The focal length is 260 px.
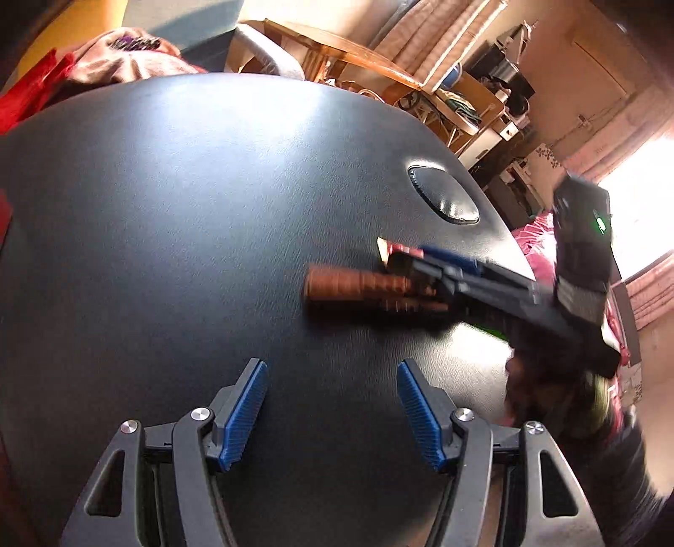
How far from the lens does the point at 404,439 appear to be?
0.150m

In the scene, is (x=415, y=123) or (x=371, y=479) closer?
(x=371, y=479)

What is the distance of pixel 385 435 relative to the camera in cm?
14.6

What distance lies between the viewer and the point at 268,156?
0.673 ft

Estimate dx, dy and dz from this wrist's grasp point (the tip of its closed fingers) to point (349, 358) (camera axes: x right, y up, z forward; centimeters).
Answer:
(1.1, -0.6, 2.9)

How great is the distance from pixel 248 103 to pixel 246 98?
0.014 meters

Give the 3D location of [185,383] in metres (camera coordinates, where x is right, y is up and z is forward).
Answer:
(-0.075, -0.046, 0.112)

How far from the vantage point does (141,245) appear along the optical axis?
0.416 ft

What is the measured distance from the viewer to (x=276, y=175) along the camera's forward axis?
198mm

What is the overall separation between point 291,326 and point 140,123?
24.8 centimetres

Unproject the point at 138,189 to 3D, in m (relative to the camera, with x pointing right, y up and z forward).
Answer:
(-0.140, 0.076, 0.137)

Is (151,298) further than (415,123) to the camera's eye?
No

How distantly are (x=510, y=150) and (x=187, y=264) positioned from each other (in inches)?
98.05

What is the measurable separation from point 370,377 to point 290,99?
34.6cm

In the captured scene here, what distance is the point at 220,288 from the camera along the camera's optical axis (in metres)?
0.141

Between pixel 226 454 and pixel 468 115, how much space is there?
5.790 feet

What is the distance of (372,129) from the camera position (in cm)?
32.6

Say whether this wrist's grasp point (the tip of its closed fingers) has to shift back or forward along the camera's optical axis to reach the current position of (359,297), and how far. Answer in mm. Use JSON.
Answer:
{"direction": "forward", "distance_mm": 35}

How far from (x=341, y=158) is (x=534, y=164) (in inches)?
98.19

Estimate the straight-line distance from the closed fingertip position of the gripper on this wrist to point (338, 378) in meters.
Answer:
0.026

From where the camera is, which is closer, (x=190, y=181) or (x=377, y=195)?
(x=190, y=181)

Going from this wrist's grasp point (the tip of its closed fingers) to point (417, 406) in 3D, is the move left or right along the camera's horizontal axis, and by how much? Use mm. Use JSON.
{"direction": "right", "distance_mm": 33}

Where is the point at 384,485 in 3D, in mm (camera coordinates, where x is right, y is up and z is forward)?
(34, -123, 130)

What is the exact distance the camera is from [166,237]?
13.6 centimetres

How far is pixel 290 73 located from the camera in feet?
1.211

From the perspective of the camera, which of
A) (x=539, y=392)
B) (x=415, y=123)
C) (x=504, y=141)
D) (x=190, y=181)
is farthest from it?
(x=504, y=141)

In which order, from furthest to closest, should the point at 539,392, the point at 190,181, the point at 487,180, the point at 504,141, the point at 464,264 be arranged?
the point at 487,180, the point at 504,141, the point at 464,264, the point at 190,181, the point at 539,392
